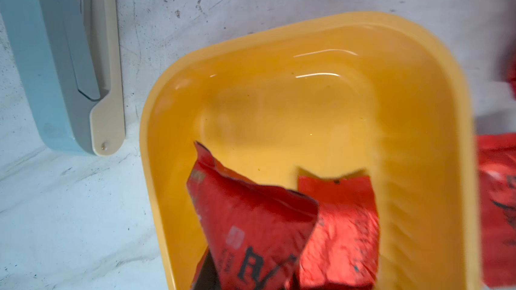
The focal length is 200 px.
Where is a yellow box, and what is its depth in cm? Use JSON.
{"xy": [332, 96], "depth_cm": 15.4}
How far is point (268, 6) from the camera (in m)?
0.158
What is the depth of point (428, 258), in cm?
12.1
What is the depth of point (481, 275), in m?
0.096
